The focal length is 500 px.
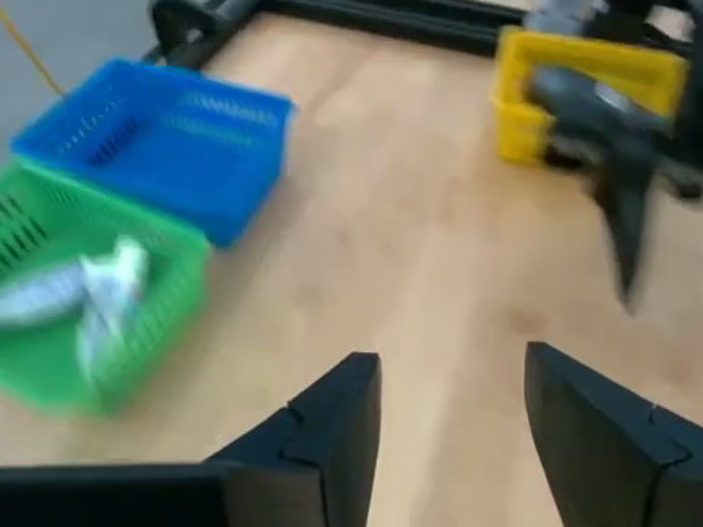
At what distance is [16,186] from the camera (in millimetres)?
331

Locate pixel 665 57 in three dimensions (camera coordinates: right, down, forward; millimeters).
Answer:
(264, -174, 391)

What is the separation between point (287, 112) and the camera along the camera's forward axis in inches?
14.02

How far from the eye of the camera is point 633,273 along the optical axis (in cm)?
23.2

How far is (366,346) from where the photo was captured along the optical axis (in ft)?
0.997

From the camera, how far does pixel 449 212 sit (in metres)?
0.369

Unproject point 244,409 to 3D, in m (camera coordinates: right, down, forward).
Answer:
(-0.059, 0.082, 0.285)

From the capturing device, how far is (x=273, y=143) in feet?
1.164

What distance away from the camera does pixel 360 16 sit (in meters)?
0.523

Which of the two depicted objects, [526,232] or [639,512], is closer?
[639,512]

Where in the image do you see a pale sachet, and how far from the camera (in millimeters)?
(65,291), 311 millimeters

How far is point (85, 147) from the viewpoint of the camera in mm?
389

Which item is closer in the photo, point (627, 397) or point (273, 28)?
point (627, 397)

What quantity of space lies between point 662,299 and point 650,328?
0.028 m

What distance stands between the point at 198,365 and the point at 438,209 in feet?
0.652

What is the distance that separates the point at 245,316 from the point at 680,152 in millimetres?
264

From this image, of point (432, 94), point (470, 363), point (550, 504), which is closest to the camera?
point (550, 504)

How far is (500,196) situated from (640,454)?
0.337m
